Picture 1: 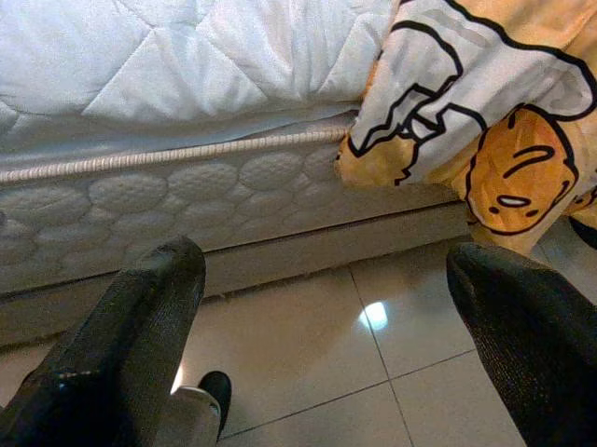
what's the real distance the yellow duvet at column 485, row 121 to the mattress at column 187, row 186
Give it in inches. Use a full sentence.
distance from the yellow duvet at column 485, row 121 to the mattress at column 187, row 186 is roughly 11.9 inches
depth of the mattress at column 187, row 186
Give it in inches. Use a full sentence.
The mattress at column 187, row 186 is at a depth of 14.1 inches.
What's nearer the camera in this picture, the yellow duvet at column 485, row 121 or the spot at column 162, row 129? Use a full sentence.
Between the yellow duvet at column 485, row 121 and the spot at column 162, row 129, the one closer to the camera is the spot at column 162, row 129.
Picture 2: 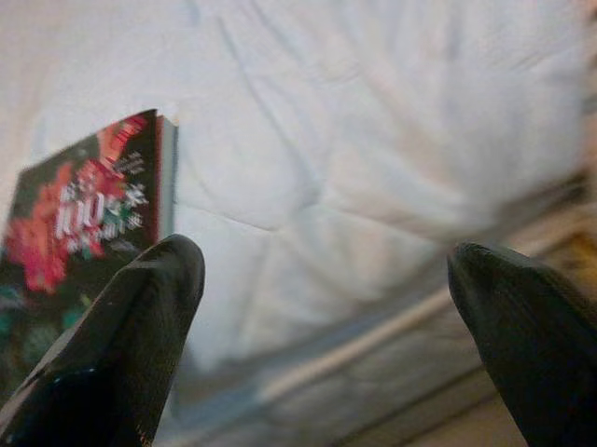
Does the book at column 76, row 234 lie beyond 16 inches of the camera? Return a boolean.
false
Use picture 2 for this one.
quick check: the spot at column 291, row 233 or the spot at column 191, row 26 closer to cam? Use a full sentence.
When the spot at column 291, row 233 and the spot at column 191, row 26 are compared by distance to the camera, the closer is the spot at column 291, row 233.
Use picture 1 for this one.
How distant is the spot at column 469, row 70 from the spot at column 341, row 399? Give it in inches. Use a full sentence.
In the real scene, the spot at column 341, row 399 and the spot at column 469, row 70 are separated by 24.8 inches, point to point.
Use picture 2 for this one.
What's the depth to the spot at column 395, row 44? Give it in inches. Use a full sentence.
The depth of the spot at column 395, row 44 is 9.7 inches.
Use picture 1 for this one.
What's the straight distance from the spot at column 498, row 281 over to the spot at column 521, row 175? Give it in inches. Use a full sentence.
In the real scene, the spot at column 498, row 281 and the spot at column 521, row 175 are separated by 15.1 inches, point to point.
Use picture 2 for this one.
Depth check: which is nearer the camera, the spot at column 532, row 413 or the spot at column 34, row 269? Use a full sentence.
Measured from the camera, the closer of the spot at column 532, row 413 and the spot at column 34, row 269 is the spot at column 532, row 413.
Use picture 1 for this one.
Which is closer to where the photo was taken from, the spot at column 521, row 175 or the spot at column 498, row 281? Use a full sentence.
Between the spot at column 498, row 281 and the spot at column 521, row 175, the nearer to the camera turns out to be the spot at column 498, row 281.
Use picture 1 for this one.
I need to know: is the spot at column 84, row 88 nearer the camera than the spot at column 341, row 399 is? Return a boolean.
true
